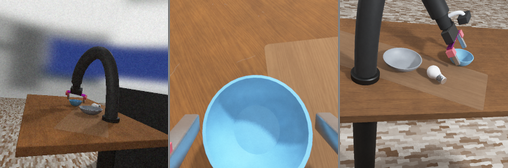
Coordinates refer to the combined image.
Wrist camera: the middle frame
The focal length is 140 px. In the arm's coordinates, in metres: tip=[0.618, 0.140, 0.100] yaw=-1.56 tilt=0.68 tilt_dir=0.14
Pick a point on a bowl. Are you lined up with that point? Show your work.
Bowl: at (257, 127)
Spot straight below the gripper: (258, 126)
Gap right in the image ≈ -0.001 m
Gap up in the image ≈ -0.001 m
Image right, in the arm's axes = (cos(yaw), sin(yaw)) = (cos(-1.56), sin(-1.56)) = (0.011, -1.000)
Image up, in the arm's axes = (-sin(yaw), cos(yaw)) = (1.000, 0.011)
Move = gap right × image right + gap up × image up = -0.001 × (0.011, -1.000) + (-0.001) × (1.000, 0.011) = (-0.001, 0.001) m
Target = tip + move = (0.618, 0.140) + (-0.001, 0.001) = (0.617, 0.141) m
Distance to move = √((-0.001)² + 0.001²) = 0.001 m
Lined up (within 0.02 m)? 0.001 < 0.02, so yes
